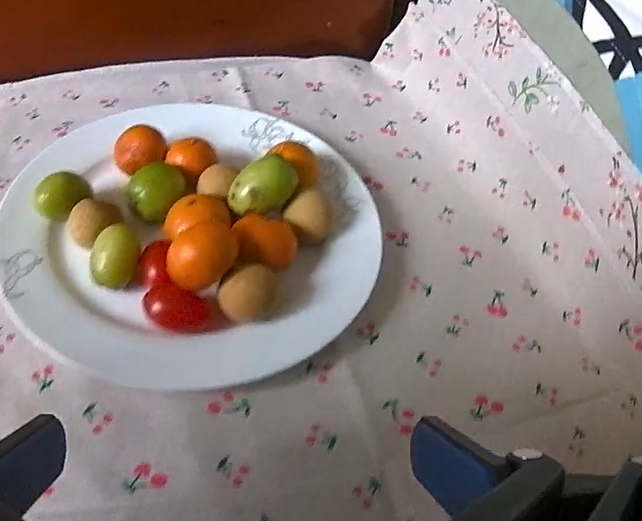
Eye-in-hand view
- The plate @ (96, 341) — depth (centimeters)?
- 22.1 centimeters.
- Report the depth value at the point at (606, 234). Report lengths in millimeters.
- 266 millimeters.
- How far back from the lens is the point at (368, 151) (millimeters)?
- 361 millimeters.
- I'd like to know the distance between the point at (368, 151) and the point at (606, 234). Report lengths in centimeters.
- 16.5 centimeters.
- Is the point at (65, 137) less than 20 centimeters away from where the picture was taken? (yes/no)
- No.
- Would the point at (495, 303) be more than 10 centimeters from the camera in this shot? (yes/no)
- Yes.
